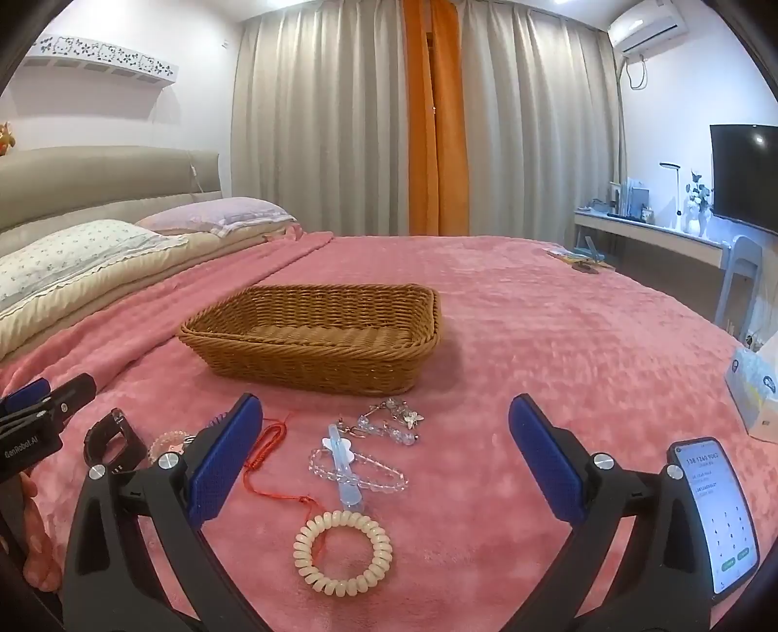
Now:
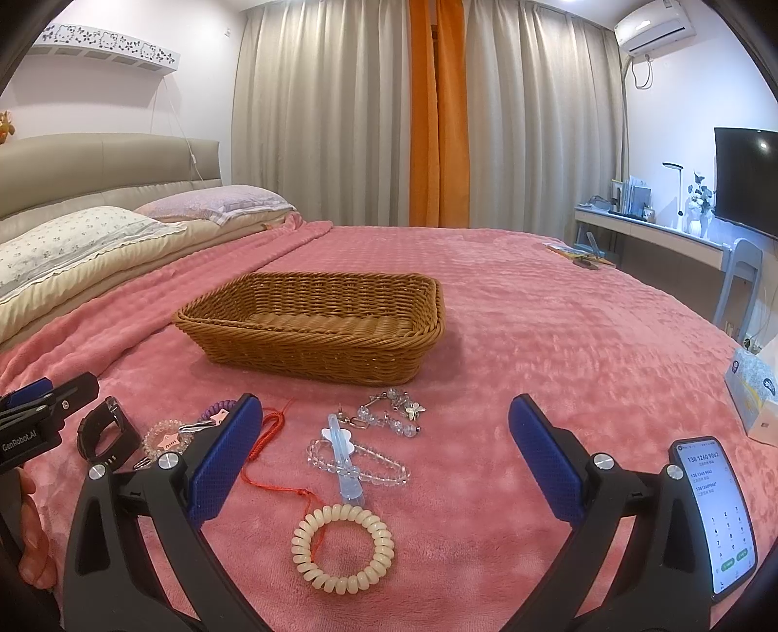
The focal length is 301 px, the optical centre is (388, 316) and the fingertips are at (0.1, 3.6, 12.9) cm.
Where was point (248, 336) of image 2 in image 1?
[250, 349]
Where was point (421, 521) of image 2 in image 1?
[419, 526]
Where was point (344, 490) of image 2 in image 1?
[343, 497]
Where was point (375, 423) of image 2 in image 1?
[374, 432]
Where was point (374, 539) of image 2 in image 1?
[373, 544]
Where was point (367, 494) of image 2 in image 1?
[366, 500]
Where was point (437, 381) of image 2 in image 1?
[436, 390]
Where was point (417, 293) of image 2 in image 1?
[416, 303]
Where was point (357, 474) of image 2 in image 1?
[357, 481]
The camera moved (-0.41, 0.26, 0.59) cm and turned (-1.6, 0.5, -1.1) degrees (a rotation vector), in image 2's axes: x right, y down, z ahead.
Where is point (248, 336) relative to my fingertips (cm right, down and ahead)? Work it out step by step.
Match in image 1: (250, 349)
Lens distortion: small
With the camera's turn undone = (250, 349) rotated by (1.6, -0.5, 1.1) degrees = (247, 338)
Disparity in y = 338 - 336 = 2 px, too small to triangulate
Depth by eye ~ 24.1 cm
Right of the camera ~ -12.2 cm
Down from the camera ~ 1.7 cm
Offset = (right, down, depth) - fingertips = (-12.2, 1.7, 24.1) - (0.1, 3.6, 12.9) = (-12.3, -1.9, 11.2) cm
Between the fingers? no
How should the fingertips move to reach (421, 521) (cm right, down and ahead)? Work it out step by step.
Match in image 1: (419, 526)
Lens distortion: too large to triangulate
Depth by eye ~ 14.1 cm
Right of the camera ~ 1.9 cm
Down from the camera ~ 11.6 cm
Offset = (right, down, depth) - fingertips = (1.9, 11.6, 14.1) - (0.1, 3.6, 12.9) = (1.8, 8.0, 1.2) cm
Between the fingers? no
